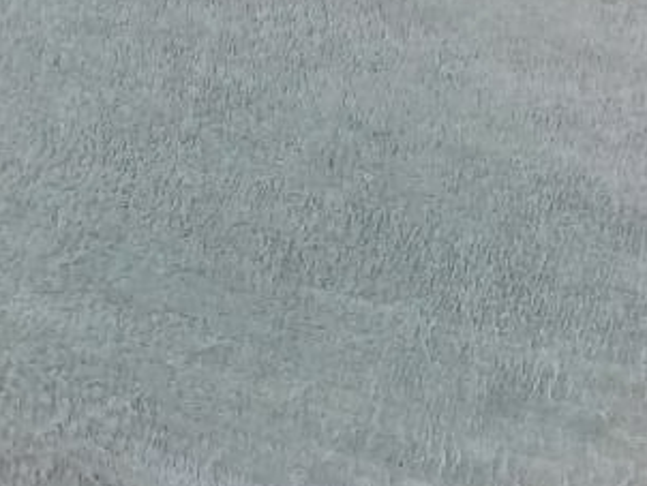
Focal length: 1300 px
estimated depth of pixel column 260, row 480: 39.3 cm
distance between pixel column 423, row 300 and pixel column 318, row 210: 5.0 cm
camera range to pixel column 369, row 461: 38.9 cm
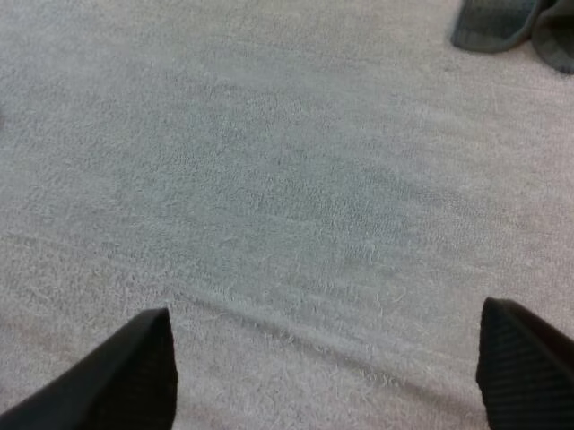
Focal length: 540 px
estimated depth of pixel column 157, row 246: 42.5 cm
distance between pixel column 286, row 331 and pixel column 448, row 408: 11.6 cm
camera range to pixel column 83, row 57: 52.5 cm
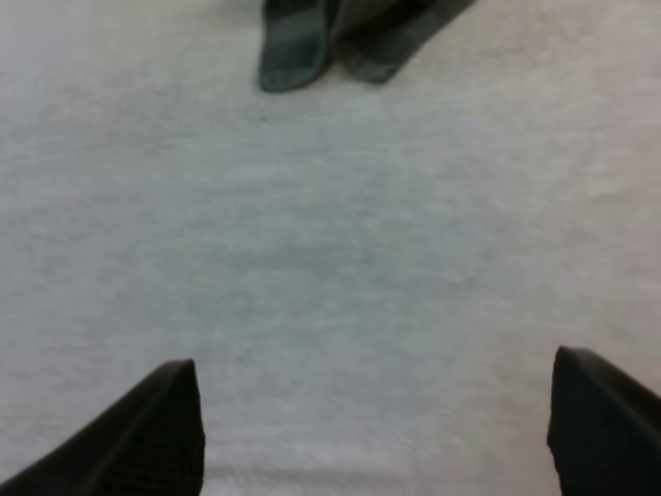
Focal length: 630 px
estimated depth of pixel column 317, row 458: 36.6 cm
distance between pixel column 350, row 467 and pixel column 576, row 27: 33.7 cm
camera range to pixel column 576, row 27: 44.9 cm
